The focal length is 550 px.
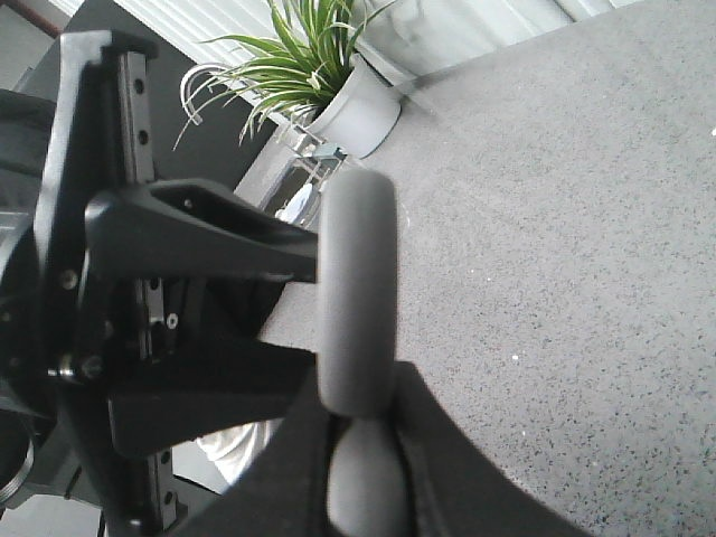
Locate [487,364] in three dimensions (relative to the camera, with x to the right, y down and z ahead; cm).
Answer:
(11.0, 9.4, 48.1)

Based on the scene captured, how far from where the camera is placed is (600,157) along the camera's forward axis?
52.5cm

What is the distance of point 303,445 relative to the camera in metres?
0.082

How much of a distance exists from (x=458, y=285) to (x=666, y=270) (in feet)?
0.752

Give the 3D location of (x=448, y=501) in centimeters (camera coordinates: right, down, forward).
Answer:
(1.0, 3.0, 6.7)

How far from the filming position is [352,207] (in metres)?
0.080

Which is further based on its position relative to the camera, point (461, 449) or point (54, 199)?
point (54, 199)

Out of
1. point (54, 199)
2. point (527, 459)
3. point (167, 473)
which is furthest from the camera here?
point (527, 459)

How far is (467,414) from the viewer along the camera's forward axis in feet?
1.525

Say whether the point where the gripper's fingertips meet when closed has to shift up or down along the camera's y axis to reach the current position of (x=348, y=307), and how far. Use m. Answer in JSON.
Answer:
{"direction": "up", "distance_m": 0.025}

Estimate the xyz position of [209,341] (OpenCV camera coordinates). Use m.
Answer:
(-0.049, 0.027, 0.178)

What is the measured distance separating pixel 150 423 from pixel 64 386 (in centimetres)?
2.7

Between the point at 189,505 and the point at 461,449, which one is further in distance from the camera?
the point at 189,505

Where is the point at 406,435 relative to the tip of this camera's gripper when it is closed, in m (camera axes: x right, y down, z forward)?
(0.006, -0.004, -0.033)

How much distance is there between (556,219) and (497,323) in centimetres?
11.5

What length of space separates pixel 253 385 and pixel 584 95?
22.30 inches

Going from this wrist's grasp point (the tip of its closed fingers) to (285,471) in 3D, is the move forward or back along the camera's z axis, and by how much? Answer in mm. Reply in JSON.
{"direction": "back", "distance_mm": 42}

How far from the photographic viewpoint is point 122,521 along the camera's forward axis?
19.1 centimetres

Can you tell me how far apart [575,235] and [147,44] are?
1.348ft

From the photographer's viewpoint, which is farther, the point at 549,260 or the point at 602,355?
the point at 549,260

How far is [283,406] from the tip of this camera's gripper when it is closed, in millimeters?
54

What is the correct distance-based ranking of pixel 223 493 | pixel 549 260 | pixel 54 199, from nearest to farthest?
pixel 223 493, pixel 54 199, pixel 549 260

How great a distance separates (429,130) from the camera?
0.936m

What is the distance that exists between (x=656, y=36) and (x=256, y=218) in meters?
0.556

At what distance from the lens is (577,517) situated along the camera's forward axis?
0.338 m

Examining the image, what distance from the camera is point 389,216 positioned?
0.267 ft

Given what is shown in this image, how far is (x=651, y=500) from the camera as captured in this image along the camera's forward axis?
31.0cm
